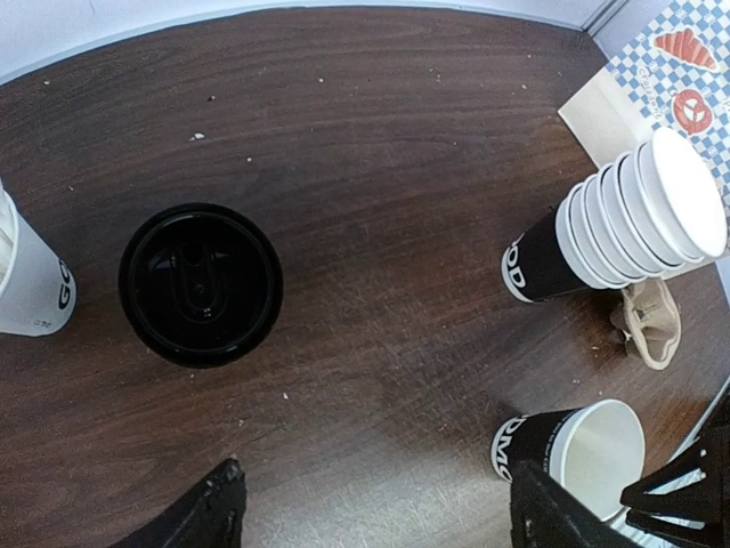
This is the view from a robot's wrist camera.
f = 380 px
Input: If a marble started at the lid at (201, 282) and rolled straight toward the left edge of the photo, would it cross the photo's centre line?
A) yes
B) no
Output: B
Input: Which arrow key, left or right, moves a cursor on this image from the lid at (201, 282) toward the cup at (589, 448)?
A) left
B) right
Output: B
Input: Which vertical rule-of-thirds line is the cup at (589, 448) nearer to: right or left?
A) left
B) right
Output: B
